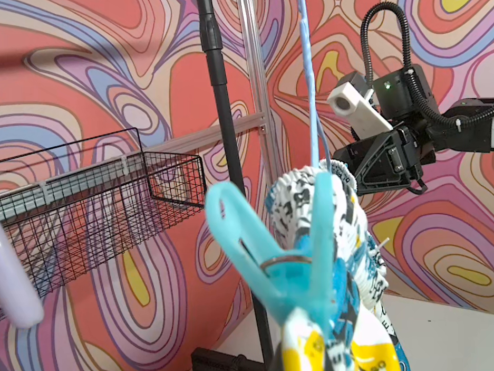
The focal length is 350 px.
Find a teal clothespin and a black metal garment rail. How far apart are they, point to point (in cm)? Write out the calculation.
Teal clothespin: at (290, 278), depth ≈ 9.3 cm
Black metal garment rail: at (248, 370), depth ≈ 69.1 cm
Gap across the image ≈ 36.5 cm
Depth gap = 69.1 − 9.3 = 59.8 cm
Straight-line distance = √(gap across the image² + depth gap²) = √(36.5² + 59.8²) = 70.1 cm
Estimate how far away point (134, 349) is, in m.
0.679
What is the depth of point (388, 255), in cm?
93.6
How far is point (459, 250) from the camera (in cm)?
83.5
